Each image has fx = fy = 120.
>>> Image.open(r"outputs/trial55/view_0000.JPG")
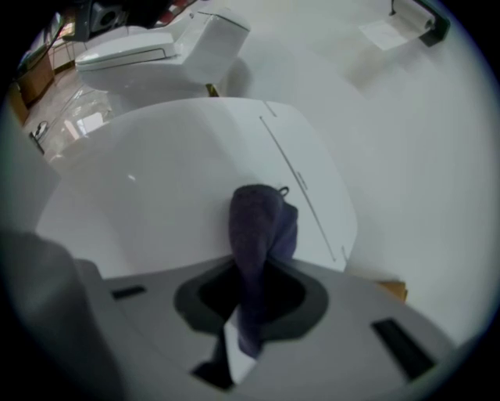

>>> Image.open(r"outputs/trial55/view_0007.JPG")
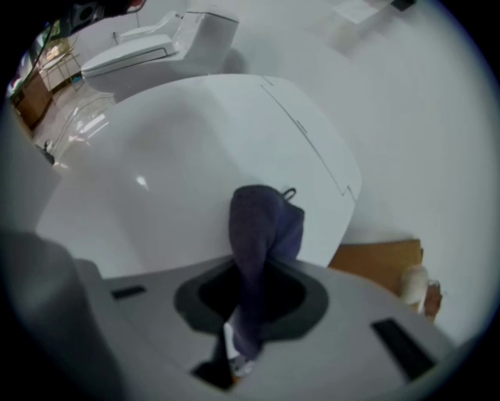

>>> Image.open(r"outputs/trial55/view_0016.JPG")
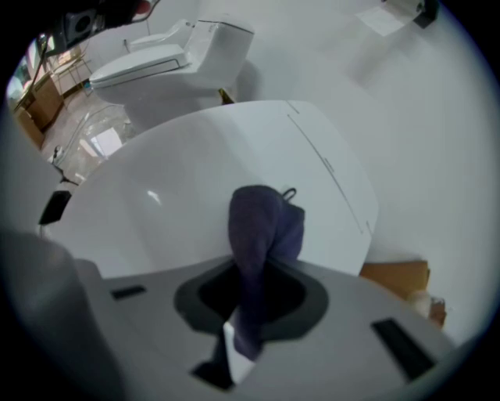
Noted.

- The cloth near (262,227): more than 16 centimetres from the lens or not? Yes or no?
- No
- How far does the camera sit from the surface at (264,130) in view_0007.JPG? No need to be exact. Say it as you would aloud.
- Seventeen centimetres
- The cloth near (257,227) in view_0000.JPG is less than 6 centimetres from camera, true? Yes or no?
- No
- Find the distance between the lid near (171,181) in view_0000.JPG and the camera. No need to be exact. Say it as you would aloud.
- Ten centimetres
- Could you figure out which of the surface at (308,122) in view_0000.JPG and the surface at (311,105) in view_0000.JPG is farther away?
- The surface at (311,105) in view_0000.JPG
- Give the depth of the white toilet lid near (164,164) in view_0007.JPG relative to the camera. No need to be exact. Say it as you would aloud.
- Eleven centimetres
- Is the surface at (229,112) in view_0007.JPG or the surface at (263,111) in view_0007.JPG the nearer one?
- The surface at (229,112) in view_0007.JPG
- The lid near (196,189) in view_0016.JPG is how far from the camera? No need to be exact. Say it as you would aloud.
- Twelve centimetres
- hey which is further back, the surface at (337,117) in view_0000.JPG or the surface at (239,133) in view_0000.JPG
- The surface at (337,117) in view_0000.JPG
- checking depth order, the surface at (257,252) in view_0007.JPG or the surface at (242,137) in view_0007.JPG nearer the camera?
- The surface at (257,252) in view_0007.JPG
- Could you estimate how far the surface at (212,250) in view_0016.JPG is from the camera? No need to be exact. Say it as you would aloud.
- Eleven centimetres
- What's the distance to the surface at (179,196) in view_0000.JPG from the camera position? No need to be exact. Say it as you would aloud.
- Ten centimetres
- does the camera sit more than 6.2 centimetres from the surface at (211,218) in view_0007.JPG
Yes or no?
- Yes
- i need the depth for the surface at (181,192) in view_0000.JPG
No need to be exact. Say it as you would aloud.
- Ten centimetres
